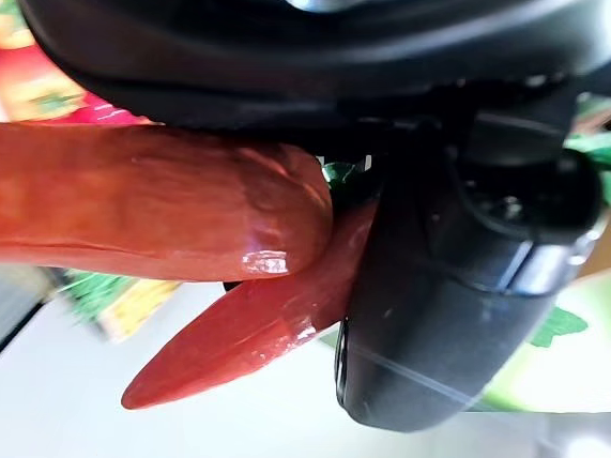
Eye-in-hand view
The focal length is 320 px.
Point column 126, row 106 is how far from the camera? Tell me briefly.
The camera sees point column 126, row 106 at a depth of 2.6 inches.
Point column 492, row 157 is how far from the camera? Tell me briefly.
The camera sees point column 492, row 157 at a depth of 2.2 inches.
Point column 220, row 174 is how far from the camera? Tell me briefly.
The camera sees point column 220, row 174 at a depth of 3.1 inches.
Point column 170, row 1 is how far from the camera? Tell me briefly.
The camera sees point column 170, row 1 at a depth of 1.8 inches.
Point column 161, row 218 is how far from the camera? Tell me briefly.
The camera sees point column 161, row 218 at a depth of 3.1 inches.
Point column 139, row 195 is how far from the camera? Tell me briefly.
The camera sees point column 139, row 195 at a depth of 3.1 inches.
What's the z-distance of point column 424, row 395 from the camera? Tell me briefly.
Point column 424, row 395 has a depth from the camera of 2.9 inches.
